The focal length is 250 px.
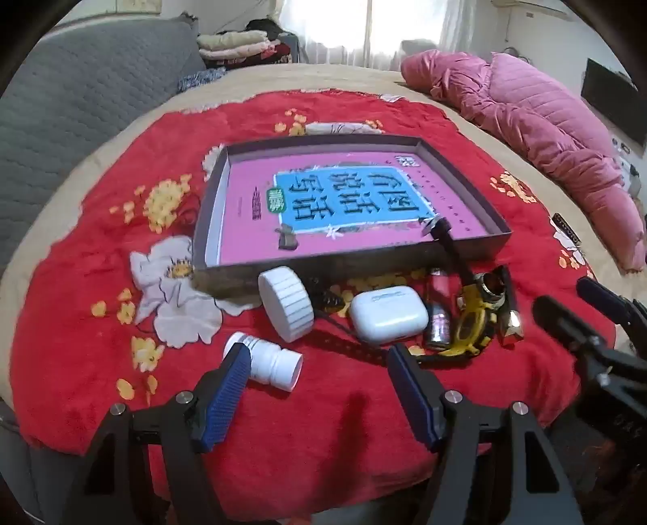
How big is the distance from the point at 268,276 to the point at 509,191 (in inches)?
16.34

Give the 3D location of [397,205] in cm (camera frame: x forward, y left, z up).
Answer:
(25.9, -8.5, 8.6)

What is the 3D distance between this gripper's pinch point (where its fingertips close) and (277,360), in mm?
29

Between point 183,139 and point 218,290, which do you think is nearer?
point 218,290

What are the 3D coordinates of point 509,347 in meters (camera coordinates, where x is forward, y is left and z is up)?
(0.168, -0.167, -0.057)

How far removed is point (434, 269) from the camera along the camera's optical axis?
210 mm

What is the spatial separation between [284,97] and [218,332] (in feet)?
2.074

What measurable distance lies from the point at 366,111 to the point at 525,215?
0.417 metres

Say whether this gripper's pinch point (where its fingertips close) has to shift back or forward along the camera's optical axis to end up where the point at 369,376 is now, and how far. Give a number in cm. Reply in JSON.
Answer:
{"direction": "forward", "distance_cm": 2.4}

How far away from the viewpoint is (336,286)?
20.6 cm

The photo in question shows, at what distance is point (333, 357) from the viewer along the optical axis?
16.3 centimetres

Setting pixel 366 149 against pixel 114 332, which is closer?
pixel 114 332

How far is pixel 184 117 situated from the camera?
0.466 m

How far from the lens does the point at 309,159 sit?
1.027ft

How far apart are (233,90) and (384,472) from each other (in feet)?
3.379

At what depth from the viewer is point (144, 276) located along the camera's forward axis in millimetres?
174

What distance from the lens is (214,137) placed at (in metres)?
0.372

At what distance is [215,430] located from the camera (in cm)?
6.8

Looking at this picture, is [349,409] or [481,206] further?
[481,206]

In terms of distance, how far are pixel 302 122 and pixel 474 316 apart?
0.433 metres

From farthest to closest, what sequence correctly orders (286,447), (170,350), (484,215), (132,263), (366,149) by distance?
(366,149), (484,215), (132,263), (170,350), (286,447)

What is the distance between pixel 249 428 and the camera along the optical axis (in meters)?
0.131

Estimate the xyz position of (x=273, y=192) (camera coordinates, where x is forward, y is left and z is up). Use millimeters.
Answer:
(266, 53, 102)

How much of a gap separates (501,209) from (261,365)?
1.215ft

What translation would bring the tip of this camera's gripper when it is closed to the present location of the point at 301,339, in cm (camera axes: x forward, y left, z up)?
(4.1, 1.3, -0.5)

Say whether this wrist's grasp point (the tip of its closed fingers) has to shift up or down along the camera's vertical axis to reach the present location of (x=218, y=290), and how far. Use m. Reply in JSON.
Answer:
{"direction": "up", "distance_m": 0.028}

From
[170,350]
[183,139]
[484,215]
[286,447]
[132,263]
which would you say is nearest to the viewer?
[286,447]
